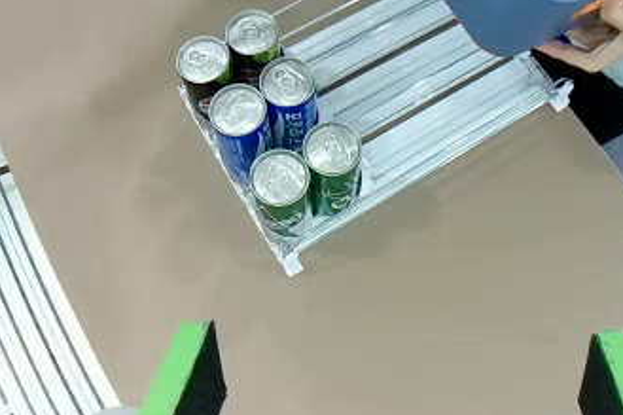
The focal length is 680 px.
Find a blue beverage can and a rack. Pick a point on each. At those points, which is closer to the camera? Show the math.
Blue beverage can: pixel (288, 88), depth ≈ 61.0 cm
Rack: pixel (402, 74), depth ≈ 77.9 cm
Compare the depths: 61.0 < 77.9
Answer: blue beverage can
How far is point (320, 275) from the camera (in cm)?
68.8
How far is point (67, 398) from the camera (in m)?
0.736
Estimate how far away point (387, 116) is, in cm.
75.7
